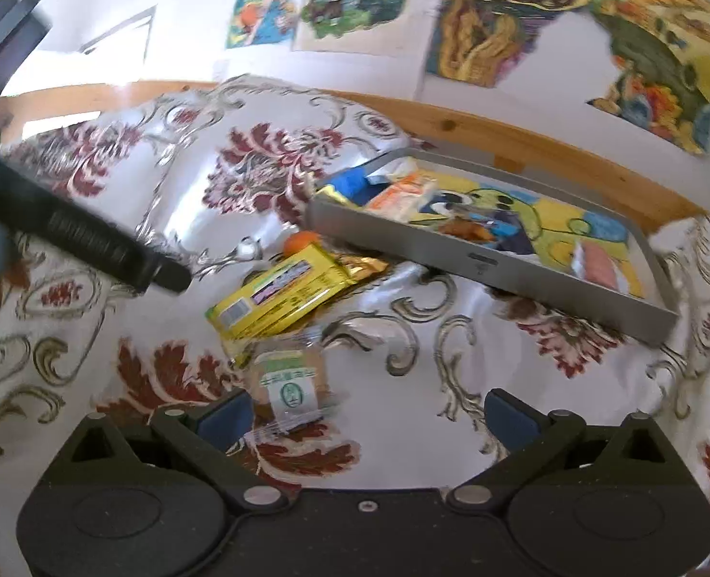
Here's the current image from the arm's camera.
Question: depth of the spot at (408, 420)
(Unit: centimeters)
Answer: Close to 21.3 centimeters.

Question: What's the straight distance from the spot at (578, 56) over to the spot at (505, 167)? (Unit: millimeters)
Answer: Roughly 261 millimeters in a straight line.

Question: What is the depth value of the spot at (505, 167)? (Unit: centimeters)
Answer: About 49.9 centimeters.

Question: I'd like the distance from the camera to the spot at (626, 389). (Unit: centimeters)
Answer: Around 20.1 centimeters.

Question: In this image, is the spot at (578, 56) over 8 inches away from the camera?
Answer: Yes.

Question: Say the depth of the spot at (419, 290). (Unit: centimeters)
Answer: It's 28.6 centimeters away.

